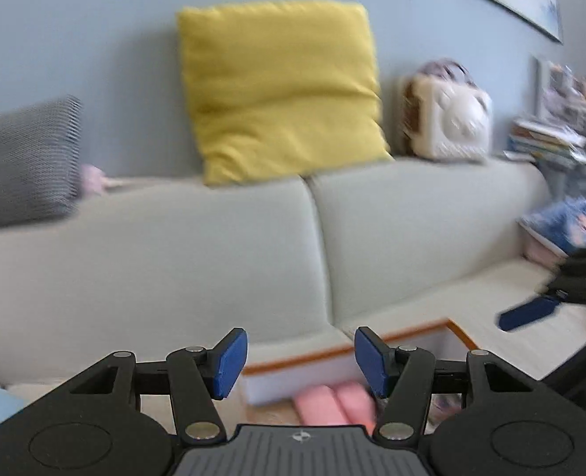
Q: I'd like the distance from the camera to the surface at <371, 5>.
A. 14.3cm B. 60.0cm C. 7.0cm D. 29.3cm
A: B
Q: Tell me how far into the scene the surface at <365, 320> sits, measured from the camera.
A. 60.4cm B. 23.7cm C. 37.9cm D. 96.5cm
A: A
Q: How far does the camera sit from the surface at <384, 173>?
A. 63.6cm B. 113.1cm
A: A
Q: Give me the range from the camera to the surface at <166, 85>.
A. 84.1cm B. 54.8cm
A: B
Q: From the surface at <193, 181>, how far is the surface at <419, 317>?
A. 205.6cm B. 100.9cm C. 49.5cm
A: C
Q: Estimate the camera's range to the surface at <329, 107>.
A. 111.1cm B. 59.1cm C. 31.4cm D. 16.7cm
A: B
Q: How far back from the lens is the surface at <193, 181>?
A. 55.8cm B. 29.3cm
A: A
